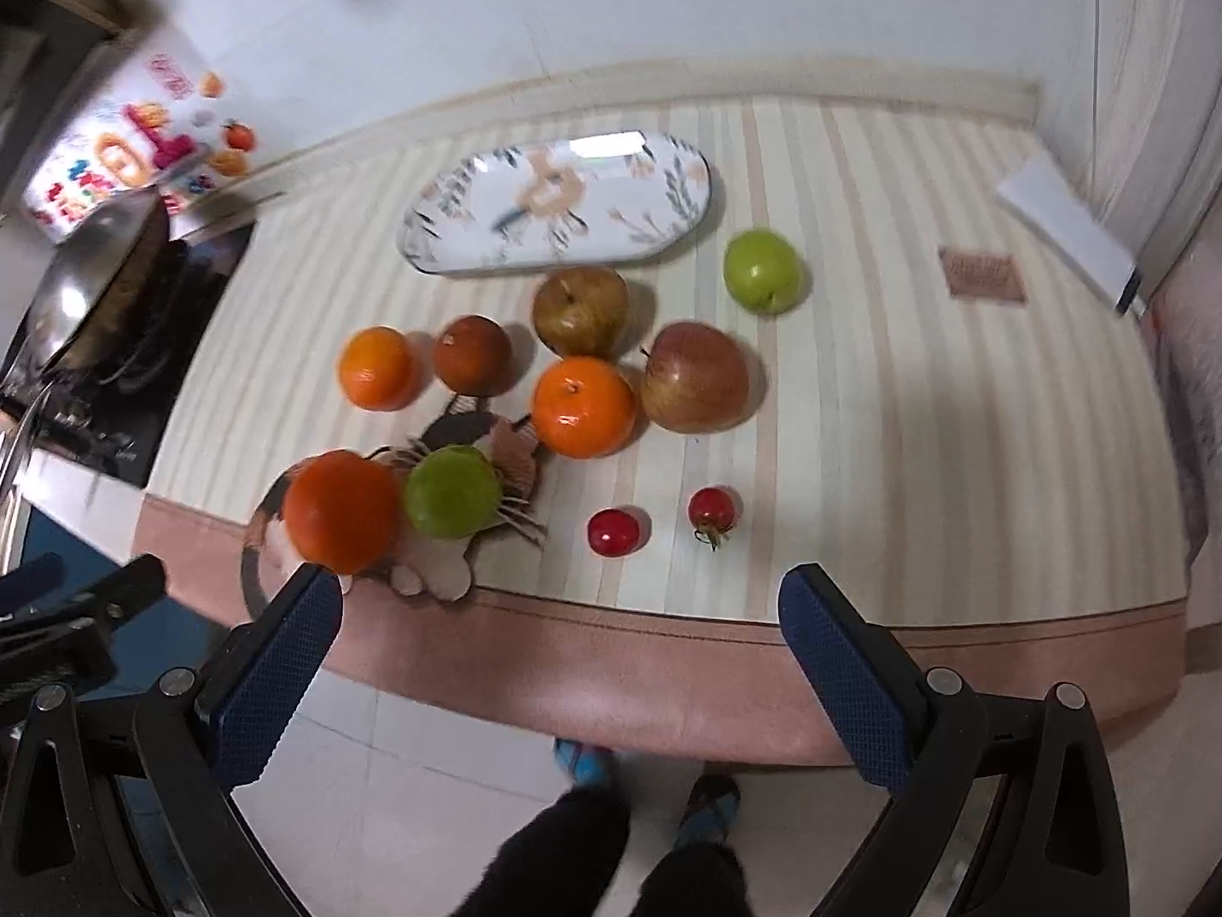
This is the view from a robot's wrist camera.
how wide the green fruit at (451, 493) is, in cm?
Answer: 6.2 cm
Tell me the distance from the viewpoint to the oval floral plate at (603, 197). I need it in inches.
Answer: 16.8 in
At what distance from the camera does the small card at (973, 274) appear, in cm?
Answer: 30.3 cm
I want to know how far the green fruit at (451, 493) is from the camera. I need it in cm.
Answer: 30.5 cm
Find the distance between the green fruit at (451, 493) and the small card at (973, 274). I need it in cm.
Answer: 41.1 cm
